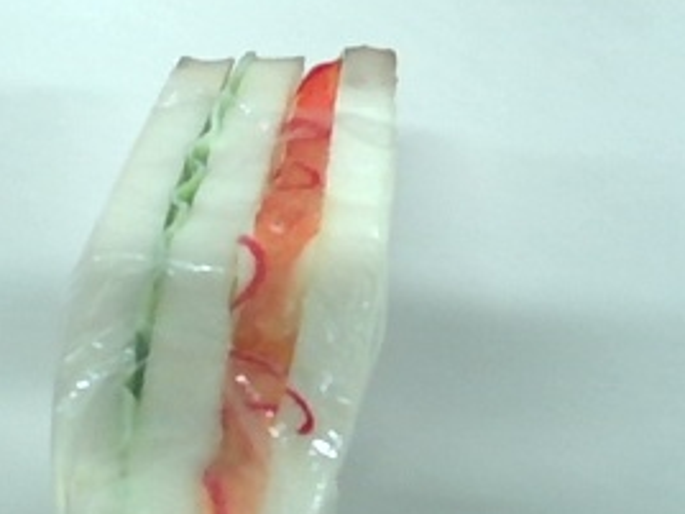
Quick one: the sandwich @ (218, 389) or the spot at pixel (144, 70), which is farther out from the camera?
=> Comparing the sandwich @ (218, 389) and the spot at pixel (144, 70), the more distant object is the spot at pixel (144, 70).
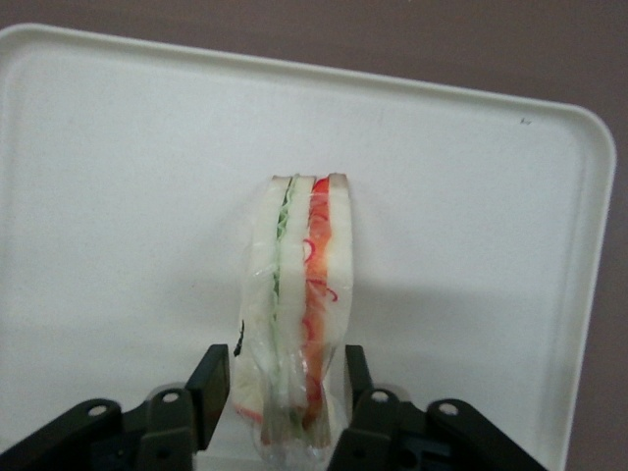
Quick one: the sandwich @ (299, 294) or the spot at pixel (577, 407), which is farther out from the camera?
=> Comparing the sandwich @ (299, 294) and the spot at pixel (577, 407), the more distant object is the spot at pixel (577, 407).
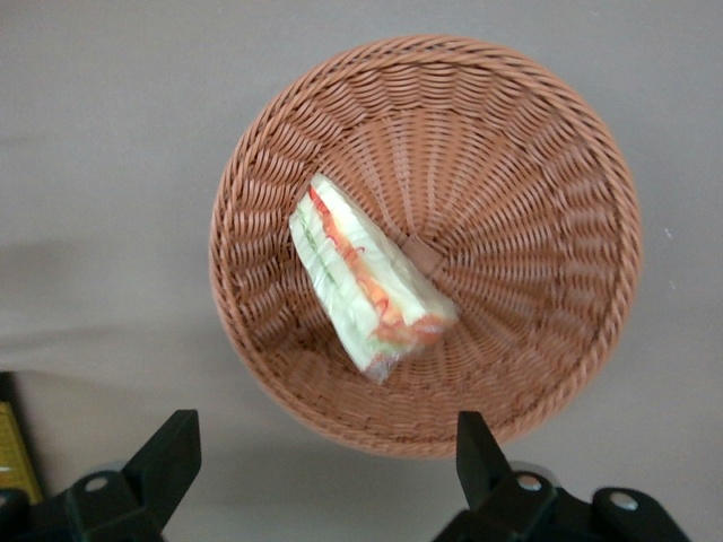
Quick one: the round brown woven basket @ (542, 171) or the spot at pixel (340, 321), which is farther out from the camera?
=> Comparing the round brown woven basket @ (542, 171) and the spot at pixel (340, 321), the more distant object is the round brown woven basket @ (542, 171).
